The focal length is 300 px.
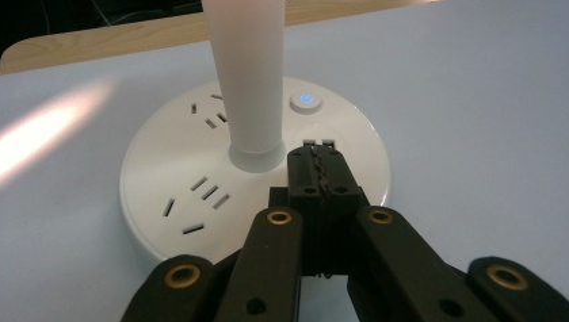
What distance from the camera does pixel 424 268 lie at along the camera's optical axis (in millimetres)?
55

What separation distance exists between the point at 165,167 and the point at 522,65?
26.6 centimetres

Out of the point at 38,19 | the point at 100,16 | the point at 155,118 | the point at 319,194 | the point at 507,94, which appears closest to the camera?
the point at 319,194

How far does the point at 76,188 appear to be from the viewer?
15.1 centimetres

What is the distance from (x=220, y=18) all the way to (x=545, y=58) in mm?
277

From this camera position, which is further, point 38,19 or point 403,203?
point 38,19

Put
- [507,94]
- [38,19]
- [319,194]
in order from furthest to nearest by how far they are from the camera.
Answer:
[38,19] > [507,94] > [319,194]

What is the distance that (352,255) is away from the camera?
0.076 meters

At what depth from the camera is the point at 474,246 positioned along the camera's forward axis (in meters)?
0.134

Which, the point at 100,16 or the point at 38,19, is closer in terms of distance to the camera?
the point at 38,19

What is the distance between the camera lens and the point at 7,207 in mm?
144

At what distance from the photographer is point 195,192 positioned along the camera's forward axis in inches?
4.56

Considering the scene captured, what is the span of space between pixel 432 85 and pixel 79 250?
23.2cm

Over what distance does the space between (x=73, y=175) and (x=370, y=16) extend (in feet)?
0.872

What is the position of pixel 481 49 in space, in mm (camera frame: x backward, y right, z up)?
(-239, 162, 92)

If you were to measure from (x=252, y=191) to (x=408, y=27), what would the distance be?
230mm

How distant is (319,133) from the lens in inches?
5.37

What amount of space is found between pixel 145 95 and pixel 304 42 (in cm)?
13.0

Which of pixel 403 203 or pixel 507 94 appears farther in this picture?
pixel 507 94

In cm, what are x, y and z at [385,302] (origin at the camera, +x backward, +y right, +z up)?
(-5.9, 2.0, -2.8)

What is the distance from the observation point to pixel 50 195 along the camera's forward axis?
0.148m

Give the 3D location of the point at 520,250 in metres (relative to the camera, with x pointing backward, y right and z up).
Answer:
(-0.133, 0.108, -0.041)

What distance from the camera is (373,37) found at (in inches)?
9.81
